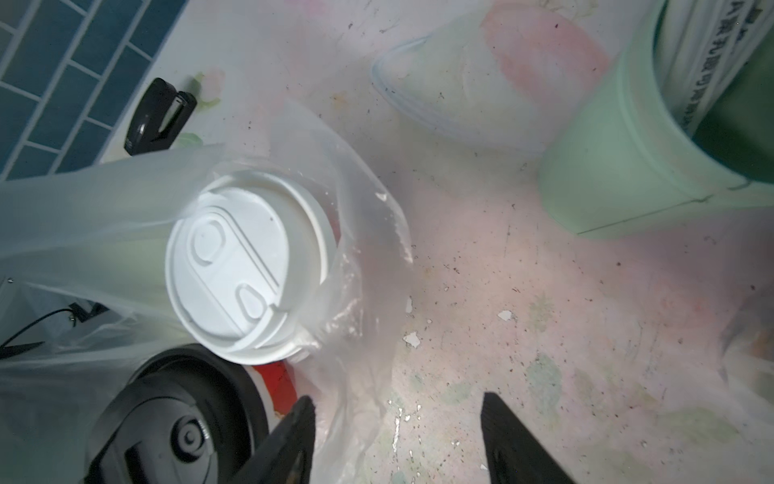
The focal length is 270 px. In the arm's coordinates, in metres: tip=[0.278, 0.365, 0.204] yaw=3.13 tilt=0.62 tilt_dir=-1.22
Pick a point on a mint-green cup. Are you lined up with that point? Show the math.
Mint-green cup: at (627, 177)
Going straight down, the gripper lands at: (437, 324)
Offset right in the image ≈ 0.113 m
Offset up in the image ≈ 0.094 m
Image right, in the arm's axes = (cos(yaw), sin(yaw)) = (cos(3.13), sin(3.13)) = (-1.000, 0.012)
Image up, in the arm's axes = (-sin(yaw), cos(yaw)) = (-0.012, -1.000)
Move = offset right × image right + offset up × image up = 0.113 × (-1.000, 0.012) + 0.094 × (-0.012, -1.000) = (-0.114, -0.093) m
Goal = tip + move = (0.278, 0.365) + (-0.114, -0.093) = (0.164, 0.272) m
Length of the move = √((-0.114)² + (-0.093)²) = 0.147 m
Lined up (within 0.02 m)? 0.147 ≥ 0.02, so no
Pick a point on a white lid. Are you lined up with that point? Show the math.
White lid: at (251, 246)
Going straight down, the gripper lands at: (437, 324)
Offset right in the image ≈ -0.084 m
Offset up in the image ≈ 0.057 m
Image right, in the arm's axes = (cos(yaw), sin(yaw)) = (cos(3.13), sin(3.13)) = (-1.000, 0.012)
Image up, in the arm's axes = (-sin(yaw), cos(yaw)) = (-0.012, -1.000)
Move = offset right × image right + offset up × image up = -0.084 × (-1.000, 0.012) + 0.057 × (-0.012, -1.000) = (0.083, -0.058) m
Goal = tip + move = (0.278, 0.365) + (0.083, -0.058) = (0.361, 0.307) m
Length of the move = √(0.083² + (-0.058)²) = 0.101 m
Lined up (within 0.02 m)? 0.101 ≥ 0.02, so no
